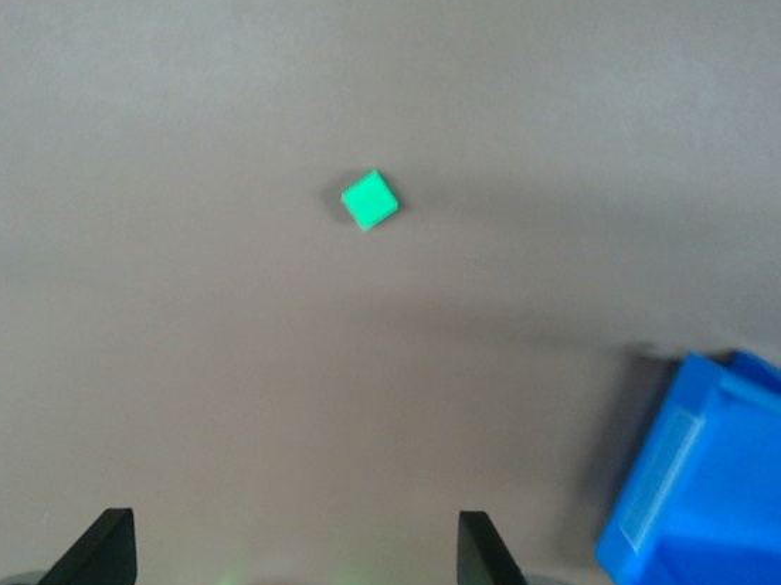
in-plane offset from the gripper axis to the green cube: Right: 4 cm; up: 15 cm
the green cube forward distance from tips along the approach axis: 31 cm
